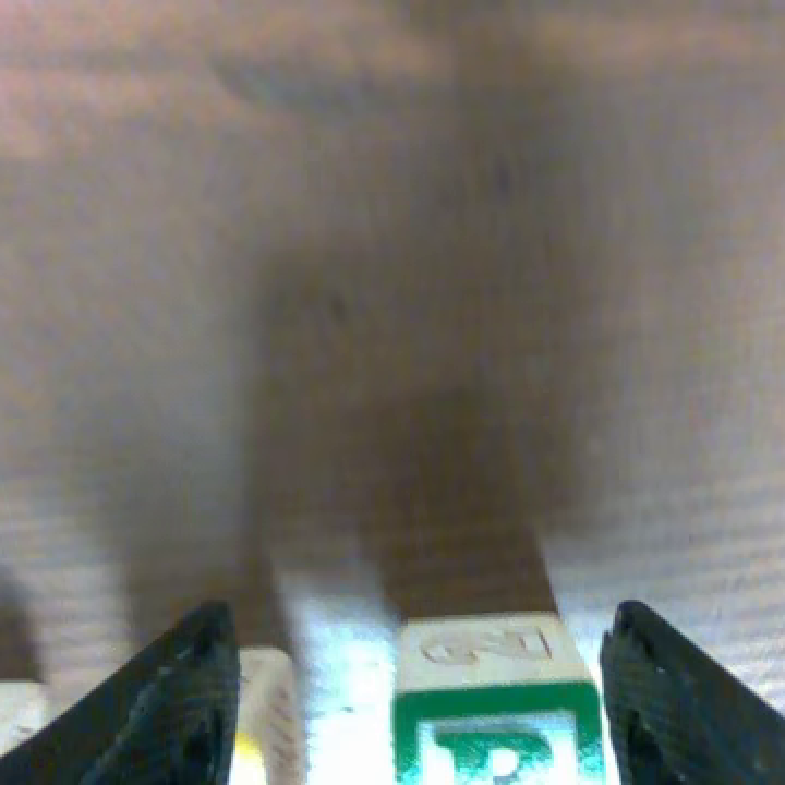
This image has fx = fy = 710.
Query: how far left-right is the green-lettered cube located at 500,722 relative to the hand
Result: Maybe 1.3 centimetres right.
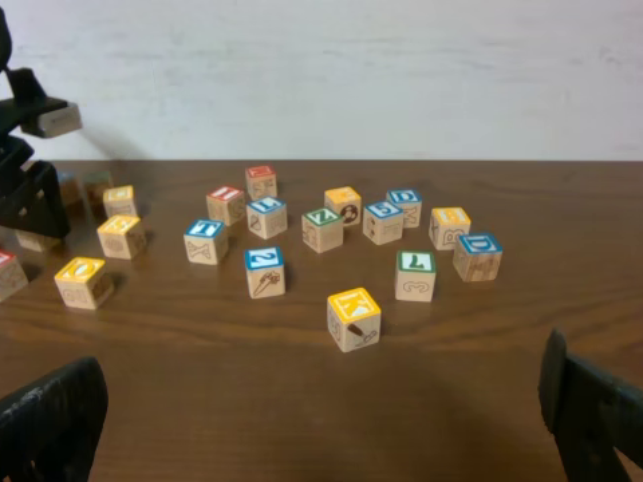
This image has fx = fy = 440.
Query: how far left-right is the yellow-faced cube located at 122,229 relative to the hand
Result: Maybe 18.5 centimetres left.
